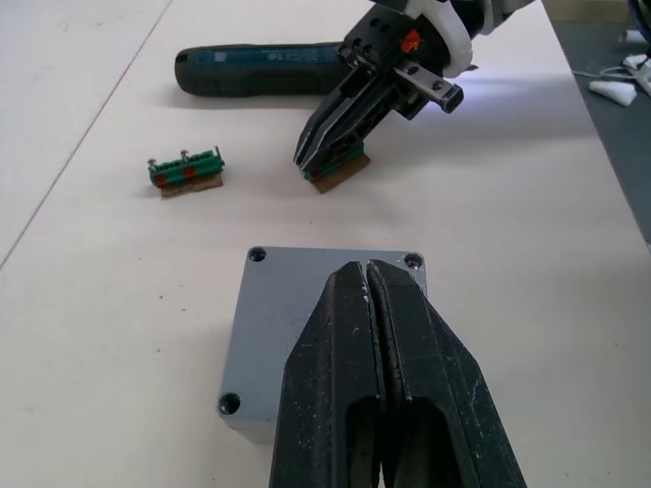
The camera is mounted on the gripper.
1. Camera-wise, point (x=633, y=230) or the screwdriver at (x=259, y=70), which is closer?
point (x=633, y=230)
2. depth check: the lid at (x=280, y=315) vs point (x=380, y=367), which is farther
the lid at (x=280, y=315)
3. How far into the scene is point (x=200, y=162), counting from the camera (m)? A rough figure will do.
about 0.26 metres
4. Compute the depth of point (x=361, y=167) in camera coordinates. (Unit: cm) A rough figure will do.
about 27 centimetres
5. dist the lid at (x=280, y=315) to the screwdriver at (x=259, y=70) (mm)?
about 232 millimetres
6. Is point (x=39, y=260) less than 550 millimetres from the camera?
yes
